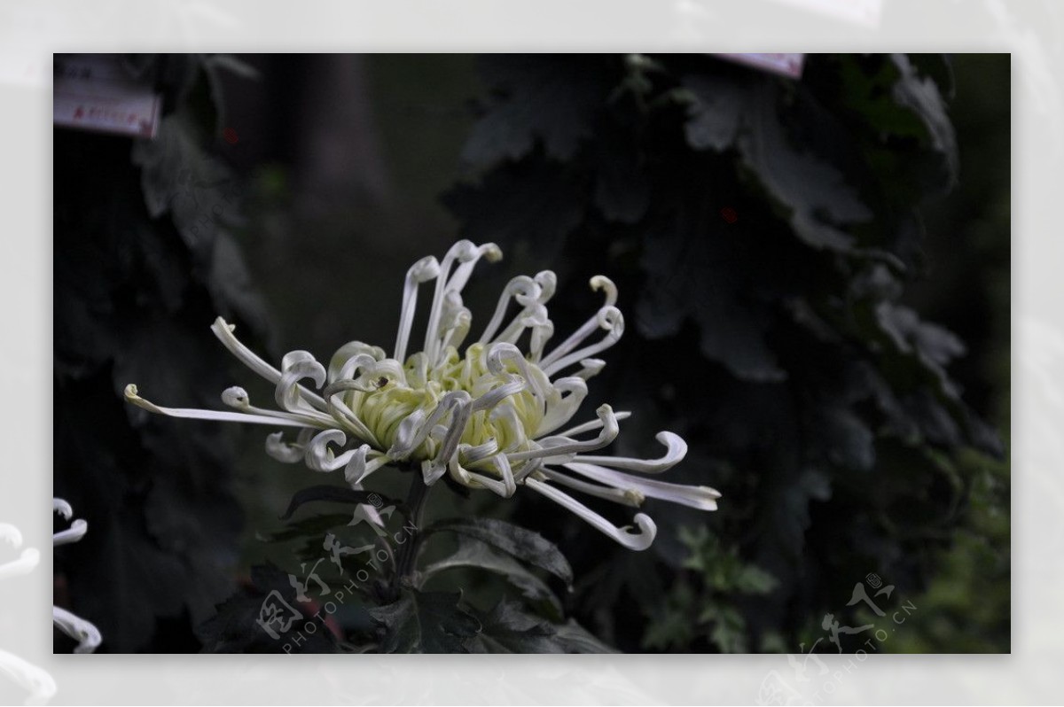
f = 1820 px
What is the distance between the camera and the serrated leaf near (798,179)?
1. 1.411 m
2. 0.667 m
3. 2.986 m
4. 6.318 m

2

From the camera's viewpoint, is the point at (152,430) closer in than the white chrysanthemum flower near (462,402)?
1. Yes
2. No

2

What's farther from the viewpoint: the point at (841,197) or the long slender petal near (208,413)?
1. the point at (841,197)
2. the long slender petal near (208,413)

1

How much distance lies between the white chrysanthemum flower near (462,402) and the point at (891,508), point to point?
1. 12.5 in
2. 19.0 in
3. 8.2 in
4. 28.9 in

1

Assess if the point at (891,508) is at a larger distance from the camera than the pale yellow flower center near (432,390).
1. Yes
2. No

1

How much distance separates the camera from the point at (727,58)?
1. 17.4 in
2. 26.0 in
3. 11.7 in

2

